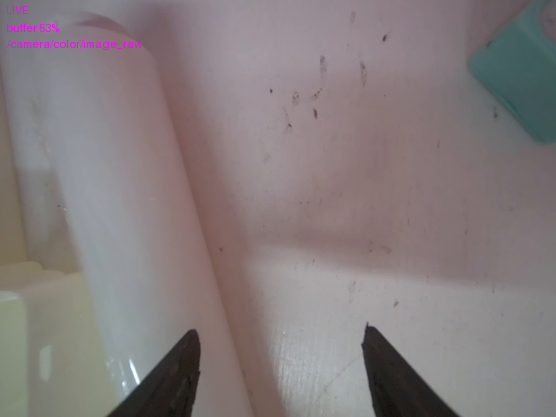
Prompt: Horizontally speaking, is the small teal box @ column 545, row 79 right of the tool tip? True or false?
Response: True.

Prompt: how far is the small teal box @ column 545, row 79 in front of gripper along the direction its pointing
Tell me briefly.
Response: 5.7 centimeters in the pointing direction.

